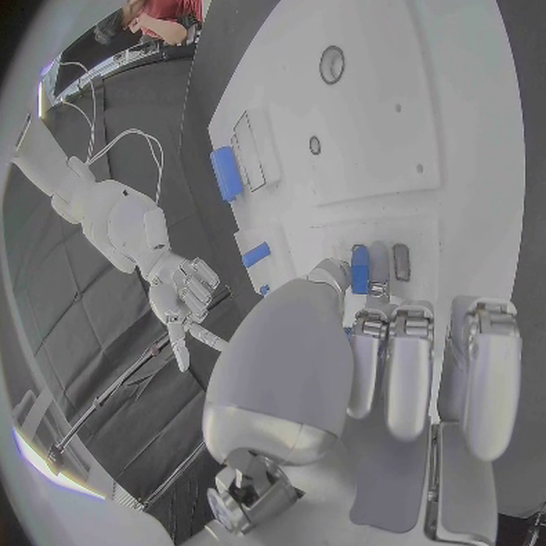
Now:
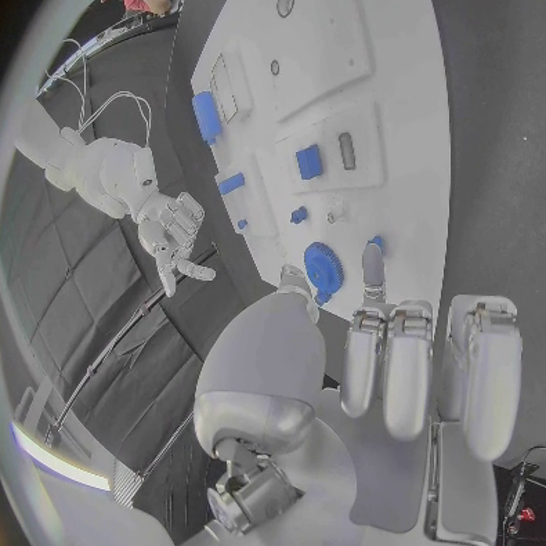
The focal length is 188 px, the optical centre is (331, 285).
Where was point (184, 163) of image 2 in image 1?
[199, 205]
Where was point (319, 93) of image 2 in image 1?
[373, 191]
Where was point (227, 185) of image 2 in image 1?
[250, 258]
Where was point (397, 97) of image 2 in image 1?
[464, 216]
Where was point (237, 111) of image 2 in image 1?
[264, 182]
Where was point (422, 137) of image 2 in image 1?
[483, 263]
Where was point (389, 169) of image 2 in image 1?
[443, 285]
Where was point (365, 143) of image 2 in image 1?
[423, 259]
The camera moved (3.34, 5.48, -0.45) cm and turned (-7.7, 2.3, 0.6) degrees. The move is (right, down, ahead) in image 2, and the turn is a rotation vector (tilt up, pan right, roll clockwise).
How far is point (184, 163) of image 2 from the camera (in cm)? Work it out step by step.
Match in image 1: (199, 205)
Lens distortion: too large to triangulate
Depth by eye: about 47.2 cm
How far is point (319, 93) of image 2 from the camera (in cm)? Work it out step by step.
Match in image 1: (373, 191)
Lens distortion: too large to triangulate
Depth by eye: about 12.2 cm
